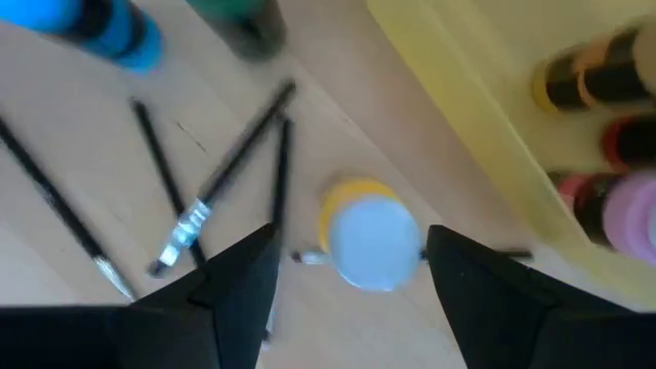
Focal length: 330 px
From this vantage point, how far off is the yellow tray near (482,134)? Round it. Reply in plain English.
The scene depth at the yellow tray near (482,134) is 16 cm.

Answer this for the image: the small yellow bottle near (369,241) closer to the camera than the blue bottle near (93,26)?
Yes

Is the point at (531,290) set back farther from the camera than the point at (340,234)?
No

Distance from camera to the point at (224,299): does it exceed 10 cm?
No

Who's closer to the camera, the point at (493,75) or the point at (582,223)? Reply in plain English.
For the point at (493,75) versus the point at (582,223), closer to the camera is the point at (582,223).

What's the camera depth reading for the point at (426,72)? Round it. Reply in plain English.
From the viewpoint of this photo, the point at (426,72) is 18 cm away.

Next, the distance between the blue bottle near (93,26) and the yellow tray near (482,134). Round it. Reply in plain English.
The blue bottle near (93,26) and the yellow tray near (482,134) are 18 cm apart.

